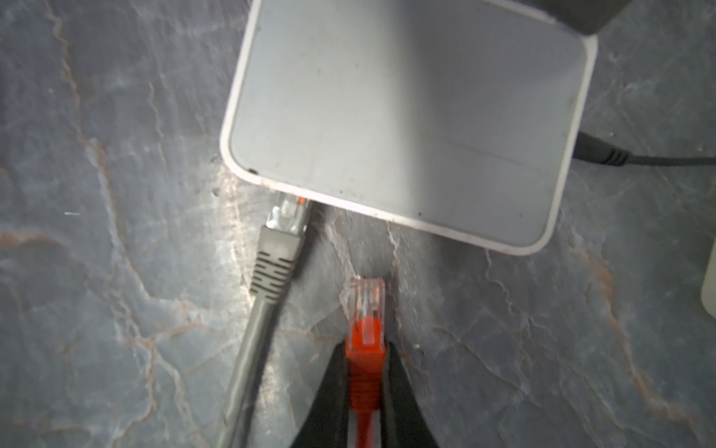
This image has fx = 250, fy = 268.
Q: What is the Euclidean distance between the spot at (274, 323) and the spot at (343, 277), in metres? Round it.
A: The distance is about 0.03m.
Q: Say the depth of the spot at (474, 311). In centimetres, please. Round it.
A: Its depth is about 10cm.
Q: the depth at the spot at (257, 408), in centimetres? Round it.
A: 10cm or so.
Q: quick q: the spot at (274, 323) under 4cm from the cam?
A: No
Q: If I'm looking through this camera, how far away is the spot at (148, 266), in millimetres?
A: Somewhere near 93mm.
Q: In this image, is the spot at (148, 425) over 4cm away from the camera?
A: Yes
